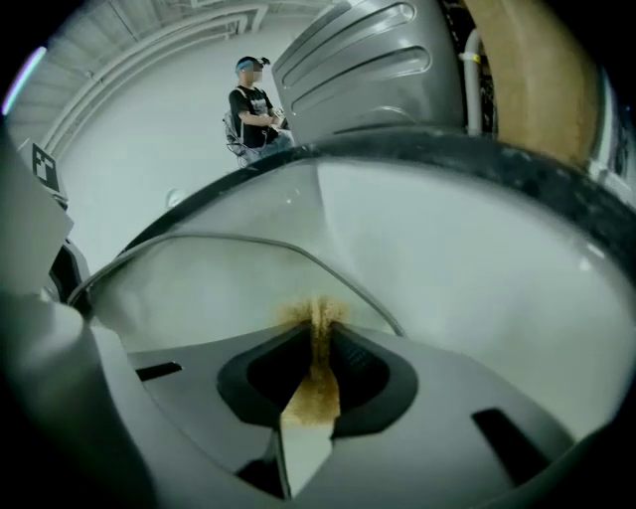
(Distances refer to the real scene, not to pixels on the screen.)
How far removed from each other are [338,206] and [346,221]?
0.016 meters

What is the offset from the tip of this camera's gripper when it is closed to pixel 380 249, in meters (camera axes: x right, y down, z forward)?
(0.052, -0.056, 0.002)

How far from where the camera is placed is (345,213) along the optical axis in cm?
13.0

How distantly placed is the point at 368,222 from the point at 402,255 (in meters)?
0.036

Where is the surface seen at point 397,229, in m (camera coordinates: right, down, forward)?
(0.050, -0.015, 0.089)

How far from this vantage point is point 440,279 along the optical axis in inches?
2.84

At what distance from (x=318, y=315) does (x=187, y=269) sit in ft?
0.435

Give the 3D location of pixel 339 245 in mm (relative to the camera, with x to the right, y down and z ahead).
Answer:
(20, -8, 153)

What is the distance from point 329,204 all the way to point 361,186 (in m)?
0.048

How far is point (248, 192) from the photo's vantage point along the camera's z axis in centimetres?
13.2

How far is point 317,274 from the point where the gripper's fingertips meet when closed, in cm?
5.0

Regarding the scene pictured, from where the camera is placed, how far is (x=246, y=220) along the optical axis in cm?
13.6

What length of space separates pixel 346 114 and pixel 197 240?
0.384 m

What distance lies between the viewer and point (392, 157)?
2.40 inches

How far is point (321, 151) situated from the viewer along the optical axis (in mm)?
108

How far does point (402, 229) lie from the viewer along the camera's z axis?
85mm

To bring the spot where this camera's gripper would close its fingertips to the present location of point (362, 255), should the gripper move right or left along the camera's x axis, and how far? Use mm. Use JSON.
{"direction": "right", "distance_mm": 45}

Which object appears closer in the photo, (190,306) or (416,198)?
(416,198)

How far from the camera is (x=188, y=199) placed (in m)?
0.105

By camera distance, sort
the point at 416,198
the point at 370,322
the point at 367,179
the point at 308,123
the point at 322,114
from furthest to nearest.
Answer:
the point at 308,123
the point at 322,114
the point at 370,322
the point at 367,179
the point at 416,198

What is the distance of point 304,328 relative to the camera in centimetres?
9.8

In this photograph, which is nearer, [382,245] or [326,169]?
[382,245]

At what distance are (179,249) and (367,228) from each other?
17.6 centimetres

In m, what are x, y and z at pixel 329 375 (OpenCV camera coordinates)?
(0.008, 0.101, 0.104)

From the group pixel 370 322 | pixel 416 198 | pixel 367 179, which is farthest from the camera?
pixel 370 322

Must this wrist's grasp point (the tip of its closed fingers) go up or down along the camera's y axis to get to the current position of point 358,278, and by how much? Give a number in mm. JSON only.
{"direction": "up", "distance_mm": 28}
